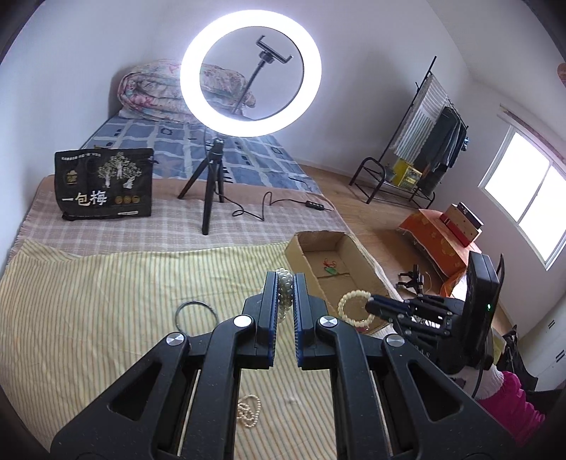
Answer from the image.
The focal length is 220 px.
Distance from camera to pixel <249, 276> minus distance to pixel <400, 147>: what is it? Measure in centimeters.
Approximately -138.8 cm.

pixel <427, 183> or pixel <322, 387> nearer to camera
Pixel <322, 387>.

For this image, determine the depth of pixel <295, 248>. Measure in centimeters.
Approximately 45.3 cm.

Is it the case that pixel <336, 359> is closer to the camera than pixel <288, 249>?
Yes.

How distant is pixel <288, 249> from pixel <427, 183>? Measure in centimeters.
Approximately 249.9 cm.

